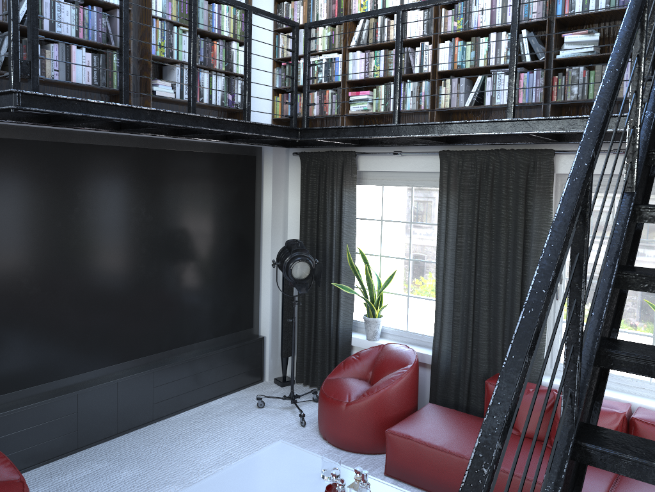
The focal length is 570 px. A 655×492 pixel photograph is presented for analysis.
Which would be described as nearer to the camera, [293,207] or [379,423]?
[379,423]

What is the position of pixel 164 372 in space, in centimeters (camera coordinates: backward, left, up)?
(-490, 141, -129)

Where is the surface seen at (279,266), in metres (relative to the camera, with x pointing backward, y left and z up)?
(-5.04, 0.43, -0.39)

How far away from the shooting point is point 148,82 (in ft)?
13.9

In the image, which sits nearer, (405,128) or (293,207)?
(405,128)

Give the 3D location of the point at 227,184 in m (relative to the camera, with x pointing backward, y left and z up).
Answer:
(-5.43, 0.96, 0.37)

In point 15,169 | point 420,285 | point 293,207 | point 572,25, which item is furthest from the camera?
point 293,207

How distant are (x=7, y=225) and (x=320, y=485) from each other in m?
2.69

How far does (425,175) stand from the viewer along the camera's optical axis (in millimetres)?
5118

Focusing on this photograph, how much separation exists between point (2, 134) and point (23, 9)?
2.74 ft

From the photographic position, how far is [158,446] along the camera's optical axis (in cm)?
443

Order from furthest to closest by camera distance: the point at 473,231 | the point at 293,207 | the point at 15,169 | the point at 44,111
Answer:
the point at 293,207, the point at 473,231, the point at 15,169, the point at 44,111

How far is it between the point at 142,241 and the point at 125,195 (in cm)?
41

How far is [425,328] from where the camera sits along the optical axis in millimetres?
5201

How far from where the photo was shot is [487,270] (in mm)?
4552

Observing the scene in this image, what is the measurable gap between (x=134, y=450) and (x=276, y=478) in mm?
1425

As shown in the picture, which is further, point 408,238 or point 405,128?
point 408,238

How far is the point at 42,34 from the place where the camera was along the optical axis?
3.66 metres

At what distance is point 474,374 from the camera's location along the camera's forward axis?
185 inches

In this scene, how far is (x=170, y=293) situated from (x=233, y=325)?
87 centimetres

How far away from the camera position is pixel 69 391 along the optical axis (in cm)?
426

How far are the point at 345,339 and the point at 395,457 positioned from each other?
158 cm

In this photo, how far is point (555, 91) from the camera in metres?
4.02
